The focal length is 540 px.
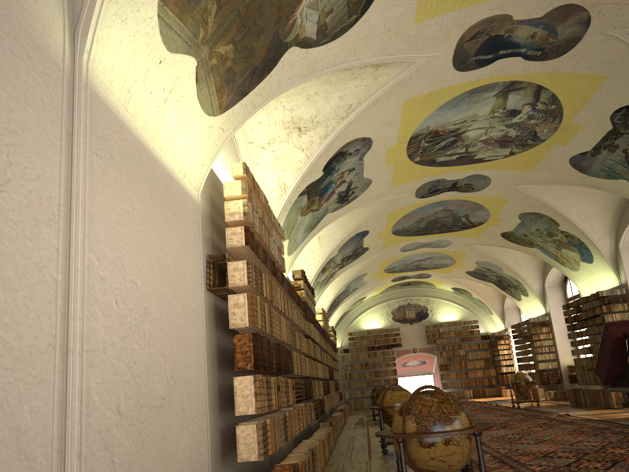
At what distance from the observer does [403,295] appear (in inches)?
1445

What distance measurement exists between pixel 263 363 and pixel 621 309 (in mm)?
15235

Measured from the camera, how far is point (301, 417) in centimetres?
1133

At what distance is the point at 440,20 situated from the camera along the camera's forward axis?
30.2 ft

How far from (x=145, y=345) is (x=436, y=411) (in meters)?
3.01

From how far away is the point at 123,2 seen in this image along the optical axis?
4616 mm

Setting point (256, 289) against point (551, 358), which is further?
point (551, 358)

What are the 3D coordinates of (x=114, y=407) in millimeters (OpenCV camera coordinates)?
(-1539, 1233, 4192)

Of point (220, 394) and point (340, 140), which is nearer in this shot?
point (220, 394)

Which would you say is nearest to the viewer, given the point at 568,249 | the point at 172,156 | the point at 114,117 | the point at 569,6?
the point at 114,117

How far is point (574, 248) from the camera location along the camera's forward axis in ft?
66.3

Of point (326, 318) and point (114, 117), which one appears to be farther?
point (326, 318)

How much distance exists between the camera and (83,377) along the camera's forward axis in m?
3.75

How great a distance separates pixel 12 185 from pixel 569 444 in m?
10.7

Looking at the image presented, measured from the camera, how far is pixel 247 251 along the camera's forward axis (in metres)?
7.90

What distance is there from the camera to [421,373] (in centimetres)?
3797

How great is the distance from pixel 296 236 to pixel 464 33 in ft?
21.4

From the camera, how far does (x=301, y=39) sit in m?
7.74

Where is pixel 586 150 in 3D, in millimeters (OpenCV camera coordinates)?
(7161, -2528, 14348)

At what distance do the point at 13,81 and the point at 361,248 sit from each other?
1909 cm

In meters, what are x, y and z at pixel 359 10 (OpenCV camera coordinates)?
(0.66, -3.48, 8.03)

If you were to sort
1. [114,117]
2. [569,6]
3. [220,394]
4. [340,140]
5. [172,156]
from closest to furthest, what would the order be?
[114,117] → [172,156] → [220,394] → [569,6] → [340,140]

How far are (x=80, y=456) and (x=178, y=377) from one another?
6.90ft
